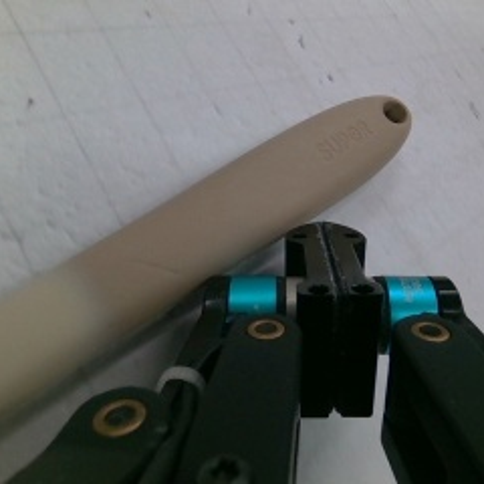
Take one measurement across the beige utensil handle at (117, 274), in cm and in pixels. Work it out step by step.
Actual span ≈ 1.6 cm
Edges: (99, 243), (146, 325)
Span in the image = sqrt((146 - 99)^2 + (325 - 243)^2) = 95 px
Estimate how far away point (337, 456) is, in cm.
9.8
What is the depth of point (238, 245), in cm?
8.7
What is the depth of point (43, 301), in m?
0.067
